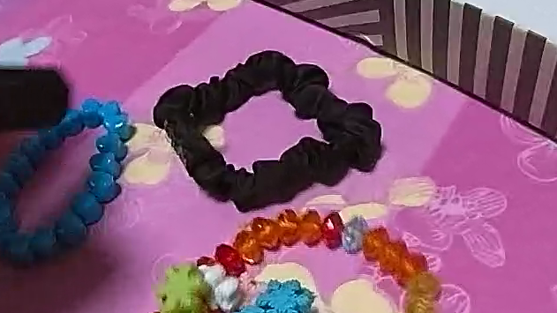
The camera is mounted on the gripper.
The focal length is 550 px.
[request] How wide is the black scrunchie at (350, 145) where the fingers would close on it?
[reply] 56 mm
